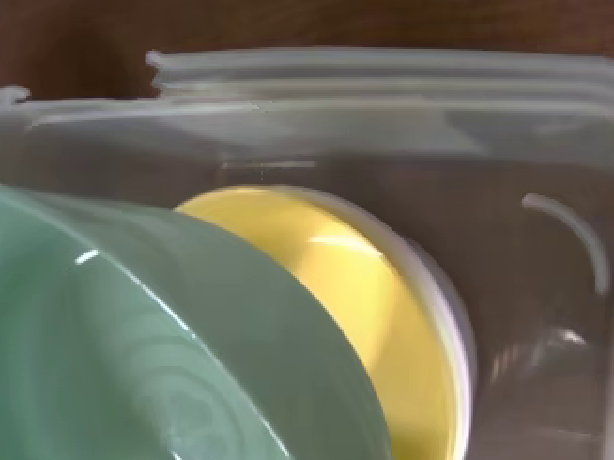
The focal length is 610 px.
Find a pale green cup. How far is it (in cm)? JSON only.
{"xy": [72, 417], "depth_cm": 14.9}
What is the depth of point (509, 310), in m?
0.21
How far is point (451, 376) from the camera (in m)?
0.16
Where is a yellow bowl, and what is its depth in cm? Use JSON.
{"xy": [284, 220], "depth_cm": 16.8}
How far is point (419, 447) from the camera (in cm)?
16.9
